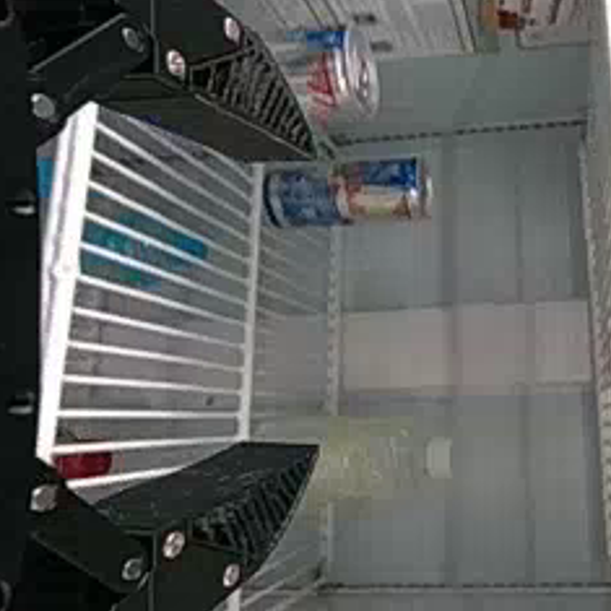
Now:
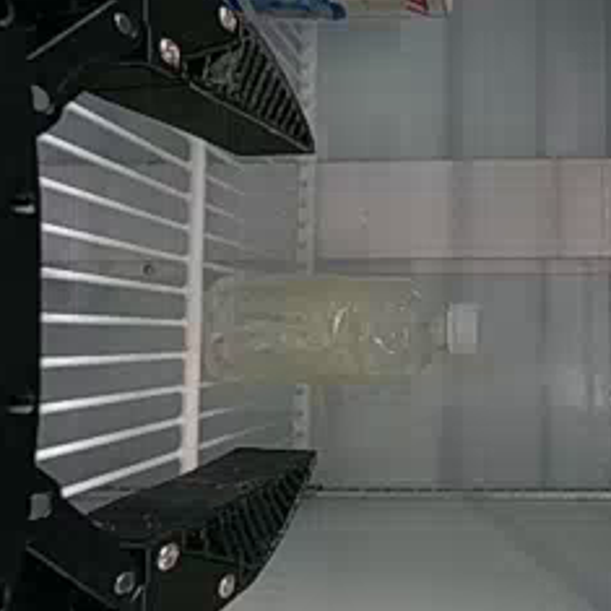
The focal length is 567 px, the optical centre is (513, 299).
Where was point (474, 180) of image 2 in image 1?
[465, 323]
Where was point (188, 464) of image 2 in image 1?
hidden
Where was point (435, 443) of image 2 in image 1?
[438, 544]
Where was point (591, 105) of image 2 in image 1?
[560, 256]
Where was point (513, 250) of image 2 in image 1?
[497, 380]
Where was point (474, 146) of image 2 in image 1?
[466, 294]
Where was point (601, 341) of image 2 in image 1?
[575, 453]
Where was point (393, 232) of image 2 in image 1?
[401, 367]
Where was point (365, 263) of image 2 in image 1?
[379, 393]
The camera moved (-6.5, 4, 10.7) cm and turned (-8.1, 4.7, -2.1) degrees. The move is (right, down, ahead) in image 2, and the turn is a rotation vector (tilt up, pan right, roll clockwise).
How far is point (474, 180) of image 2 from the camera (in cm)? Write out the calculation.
In image 1: (465, 323)
Lens distortion: small
Corrected for the turn = (465, 323) rotated by (8.1, -4.7, 2.1) degrees = (418, 240)
Disparity in y = 240 - 180 = 60 px
Pixels from centre = 240 - 299 = -59 px
Depth = (focal length · move down - pixels from centre · move ahead) / disparity = (567 · 4 - (-59) · 10.7) / 60 = (2268 - (-631.3)) / 60 = 2899.3 / 60 = 48.3 cm
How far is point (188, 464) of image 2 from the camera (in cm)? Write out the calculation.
In image 1: hidden, so can't triangulate
Depth ≈ 28.8 cm
